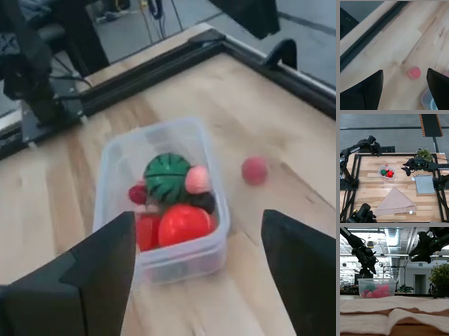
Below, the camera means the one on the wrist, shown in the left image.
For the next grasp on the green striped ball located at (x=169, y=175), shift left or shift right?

left

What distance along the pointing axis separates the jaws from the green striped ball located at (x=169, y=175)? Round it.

about 21 centimeters

